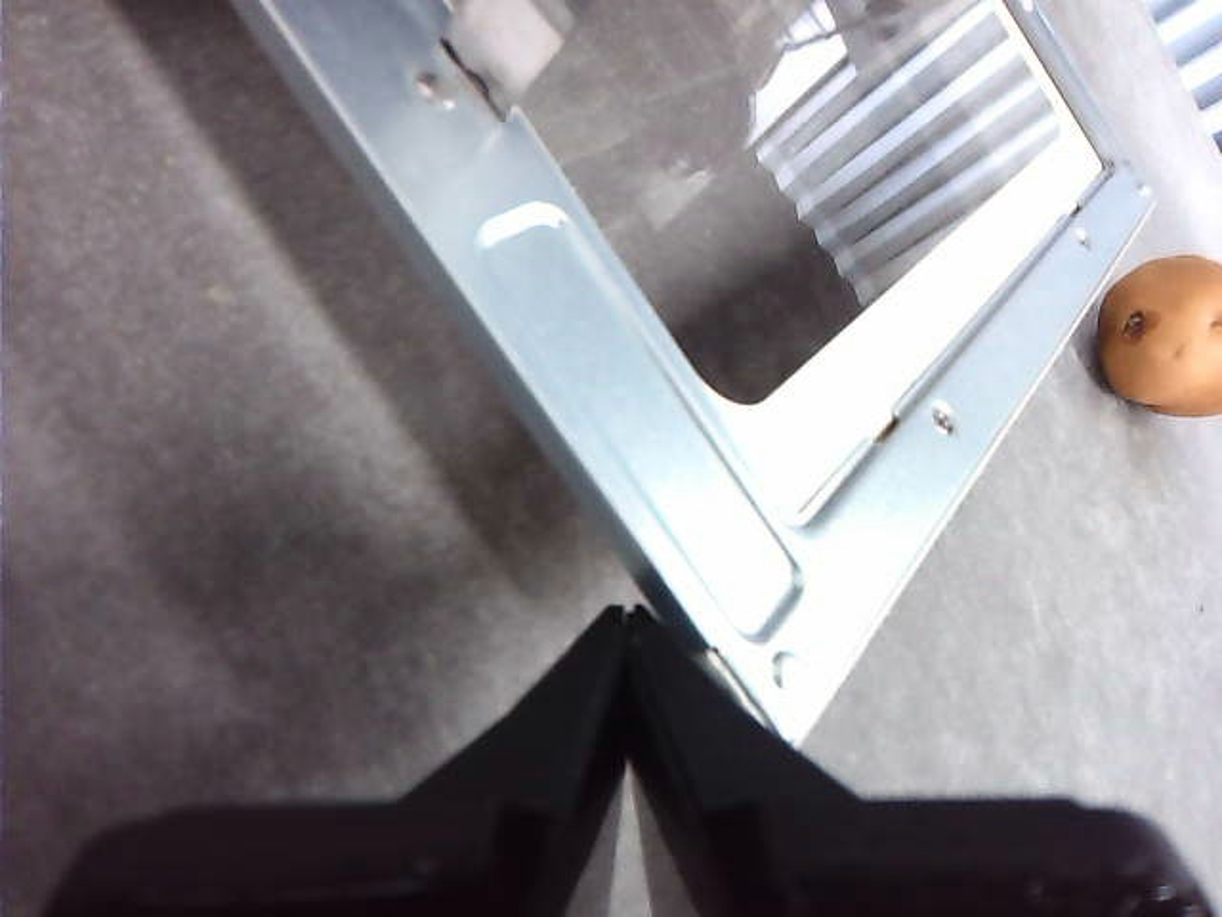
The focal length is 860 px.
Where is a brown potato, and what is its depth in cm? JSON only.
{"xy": [1159, 316], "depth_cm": 33.2}
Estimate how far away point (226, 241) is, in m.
0.14
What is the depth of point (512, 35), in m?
0.12
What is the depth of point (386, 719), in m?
0.14
